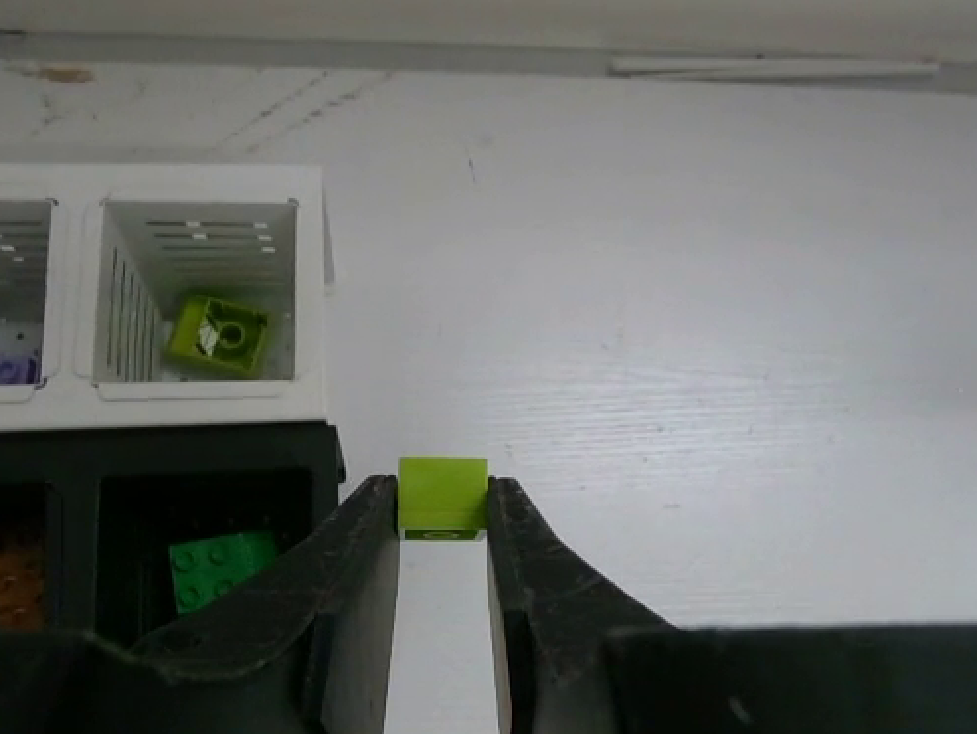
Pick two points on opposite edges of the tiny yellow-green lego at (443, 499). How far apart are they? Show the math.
Physical size ~ 1.5 cm
Edges: (443, 458), (443, 539)
Apparent size = 539 - 458 = 81 px
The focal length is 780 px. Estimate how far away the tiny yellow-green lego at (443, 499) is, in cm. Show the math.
Distance from the camera = focal length * physical size / apparent size = 780 * 1.5 / 81 = 14.4 cm
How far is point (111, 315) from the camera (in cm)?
30.9
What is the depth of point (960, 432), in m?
0.472
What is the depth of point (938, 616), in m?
0.445
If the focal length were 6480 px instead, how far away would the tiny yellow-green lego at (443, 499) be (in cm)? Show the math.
Distance from the camera = focal length * physical size / apparent size = 6480 * 1.5 / 81 = 120.0 cm
